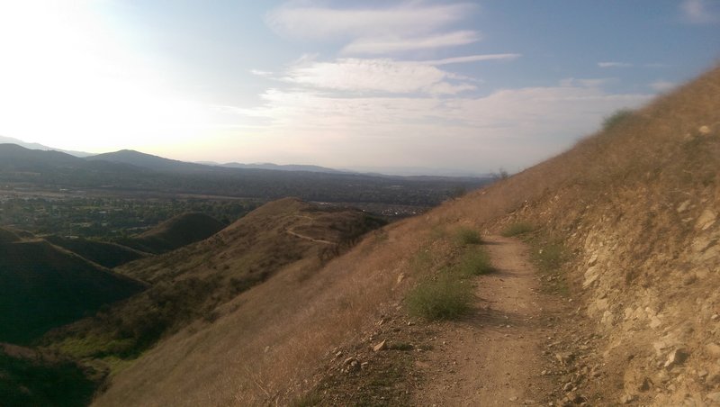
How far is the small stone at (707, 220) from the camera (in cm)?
605.9
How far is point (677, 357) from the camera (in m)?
4.484
